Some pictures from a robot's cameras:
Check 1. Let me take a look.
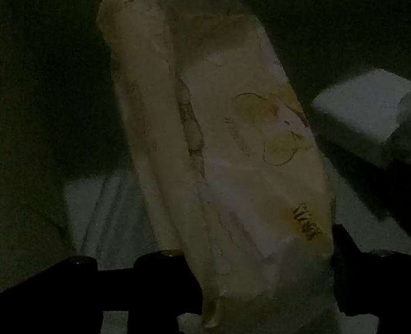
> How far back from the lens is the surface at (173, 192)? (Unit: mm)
125 mm
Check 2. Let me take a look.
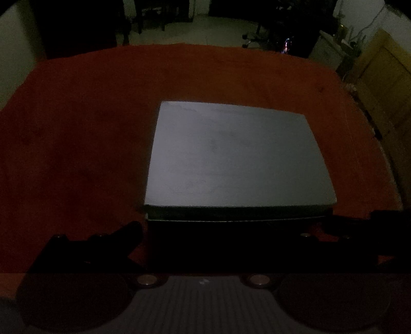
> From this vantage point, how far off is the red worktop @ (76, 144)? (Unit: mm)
461 mm
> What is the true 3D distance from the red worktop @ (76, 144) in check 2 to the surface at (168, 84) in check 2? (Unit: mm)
365 mm
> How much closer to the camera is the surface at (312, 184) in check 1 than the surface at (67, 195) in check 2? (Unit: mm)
257 mm
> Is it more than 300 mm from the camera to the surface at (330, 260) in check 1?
nope
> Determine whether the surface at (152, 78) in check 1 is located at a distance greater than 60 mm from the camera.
yep
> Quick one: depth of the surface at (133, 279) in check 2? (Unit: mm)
58 mm
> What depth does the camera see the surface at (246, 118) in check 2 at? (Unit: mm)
386 mm
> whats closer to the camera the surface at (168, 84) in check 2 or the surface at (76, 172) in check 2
the surface at (76, 172) in check 2
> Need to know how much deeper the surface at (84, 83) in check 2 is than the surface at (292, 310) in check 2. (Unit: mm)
544 mm
